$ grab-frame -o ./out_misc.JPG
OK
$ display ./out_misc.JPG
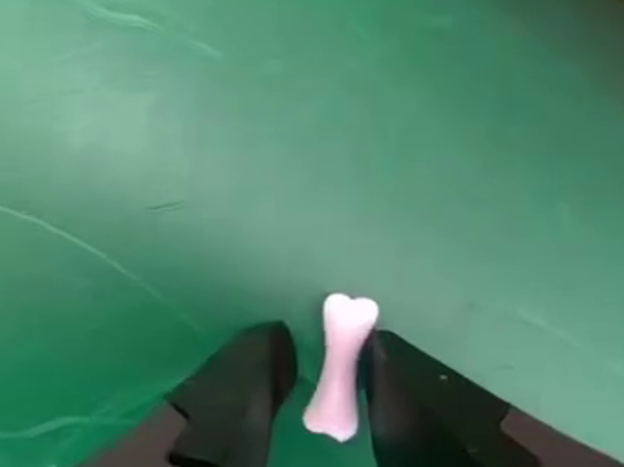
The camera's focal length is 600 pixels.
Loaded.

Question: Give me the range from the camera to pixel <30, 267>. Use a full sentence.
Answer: The depth of pixel <30, 267> is 3.3 inches.

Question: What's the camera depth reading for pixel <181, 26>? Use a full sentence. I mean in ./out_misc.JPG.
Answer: Seen from the camera, pixel <181, 26> lies at a depth of 3.6 inches.

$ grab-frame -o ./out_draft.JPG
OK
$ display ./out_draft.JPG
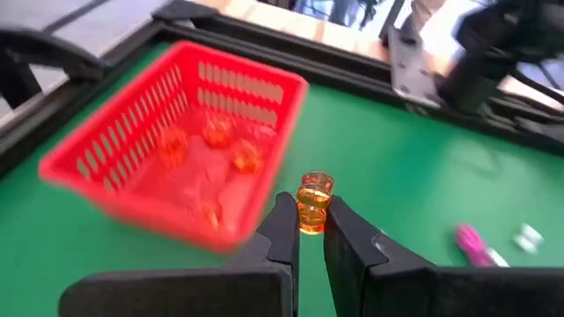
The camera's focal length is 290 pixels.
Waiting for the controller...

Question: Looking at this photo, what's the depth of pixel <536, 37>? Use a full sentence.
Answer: The distance between the lens and pixel <536, 37> is 10.0 inches.

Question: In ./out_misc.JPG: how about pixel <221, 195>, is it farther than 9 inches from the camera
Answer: no

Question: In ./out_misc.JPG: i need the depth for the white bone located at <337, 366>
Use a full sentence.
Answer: The white bone located at <337, 366> sits 3.7 inches from the camera.

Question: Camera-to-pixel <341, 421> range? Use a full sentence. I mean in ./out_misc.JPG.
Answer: Pixel <341, 421> lies at roughly 3.7 inches from the camera.

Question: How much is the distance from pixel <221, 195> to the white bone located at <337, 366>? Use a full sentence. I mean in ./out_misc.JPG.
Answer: As the crow flies, pixel <221, 195> to the white bone located at <337, 366> is 1.3 inches.

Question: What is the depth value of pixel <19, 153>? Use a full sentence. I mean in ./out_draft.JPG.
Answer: The distance from the camera to pixel <19, 153> is 8.0 inches.

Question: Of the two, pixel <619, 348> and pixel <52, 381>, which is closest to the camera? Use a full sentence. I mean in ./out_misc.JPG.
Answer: Pixel <619, 348> and pixel <52, 381> differ in depth, and the closer of them is pixel <52, 381>.

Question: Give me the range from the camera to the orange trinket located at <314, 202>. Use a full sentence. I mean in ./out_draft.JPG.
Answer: Relative to the camera, the orange trinket located at <314, 202> sits at a depth of 3.8 inches.

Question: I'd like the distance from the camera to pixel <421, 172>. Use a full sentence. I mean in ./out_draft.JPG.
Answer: The camera sees pixel <421, 172> at a depth of 11.0 inches.

